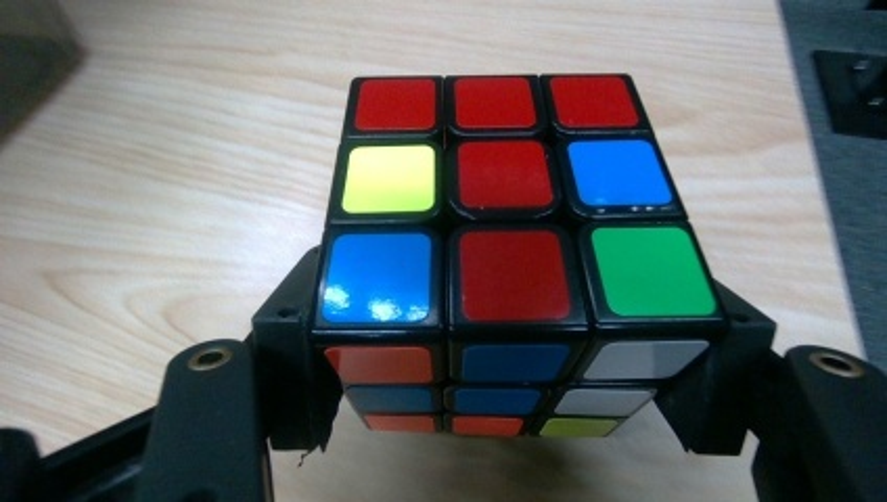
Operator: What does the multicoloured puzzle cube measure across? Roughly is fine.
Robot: 5 cm
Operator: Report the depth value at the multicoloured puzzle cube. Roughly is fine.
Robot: 6 cm
